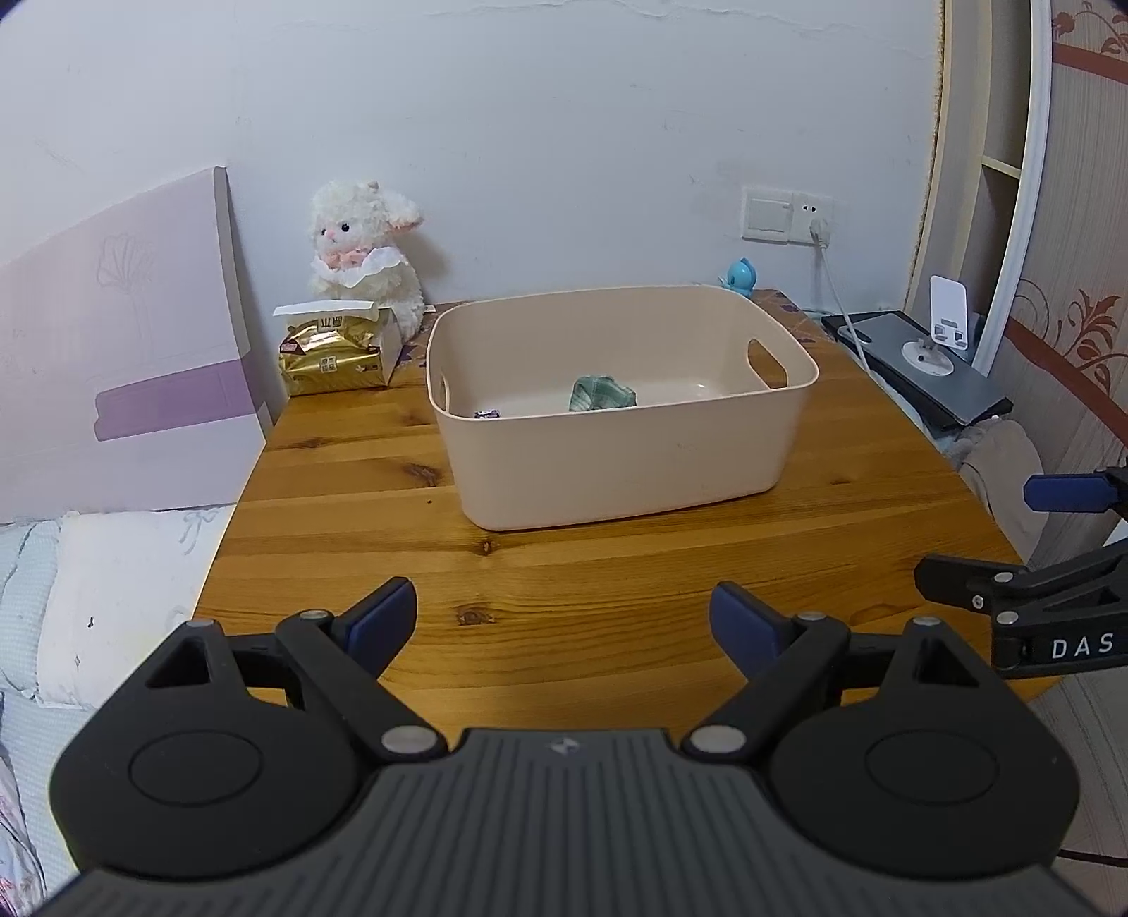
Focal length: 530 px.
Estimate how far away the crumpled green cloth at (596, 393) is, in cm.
48.9
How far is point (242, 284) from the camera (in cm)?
68.7
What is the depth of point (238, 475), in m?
0.76
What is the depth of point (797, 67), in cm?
57.6
